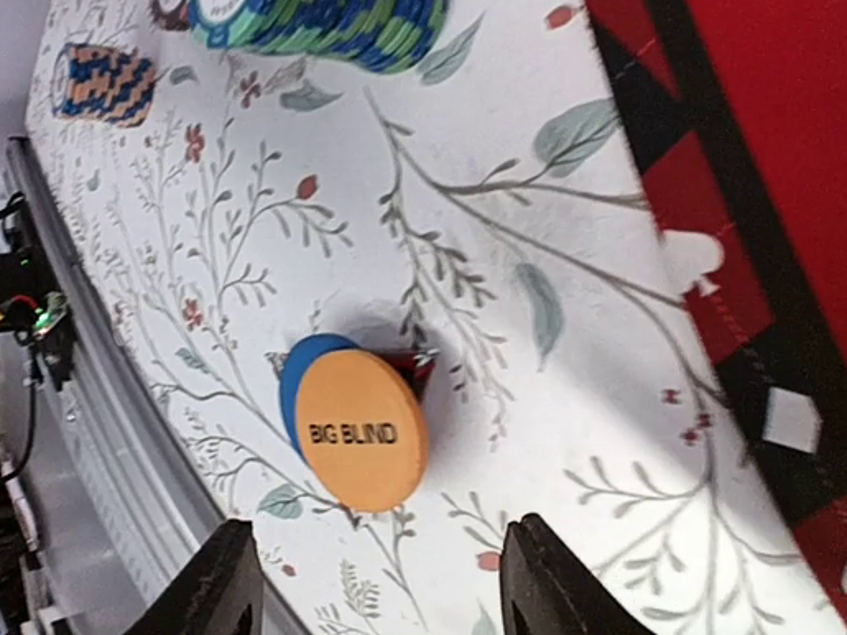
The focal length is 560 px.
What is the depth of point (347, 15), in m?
0.13
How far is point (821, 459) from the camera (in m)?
0.08
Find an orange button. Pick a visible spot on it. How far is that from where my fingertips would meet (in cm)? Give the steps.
Where the fingertips would meet: at (380, 543), depth ≈ 9.3 cm
Orange button: at (361, 420), depth ≈ 15.1 cm
Ahead = object depth − fingertip depth = 15.1 − 9.3 = 5.8 cm
Right of the fingertips ≈ -0.5 cm
Down from the fingertips ≈ -0.7 cm
Straight-line distance = √(ahead² + right² + down²) = √(5.8² + (-0.5)² + (-0.7)²) = 5.9 cm
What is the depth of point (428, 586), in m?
0.16
